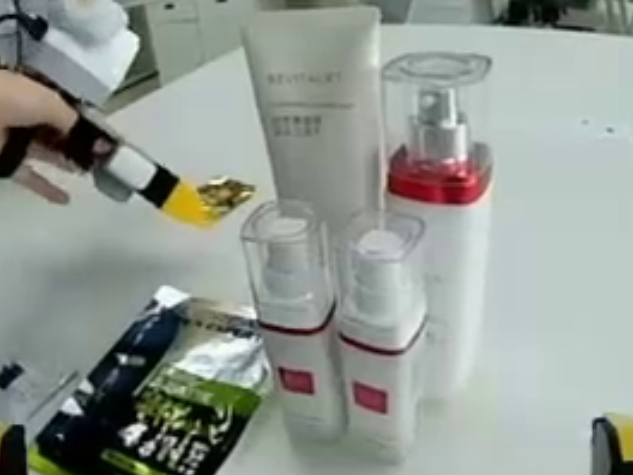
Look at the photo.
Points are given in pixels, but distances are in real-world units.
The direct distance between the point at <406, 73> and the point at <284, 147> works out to 6.2 cm.
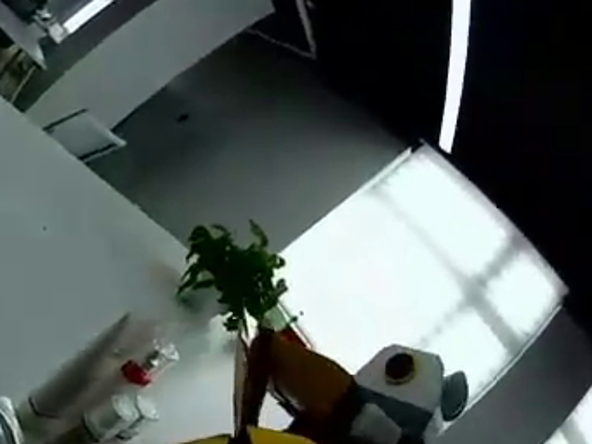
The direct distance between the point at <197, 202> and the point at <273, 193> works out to 66.5 cm.
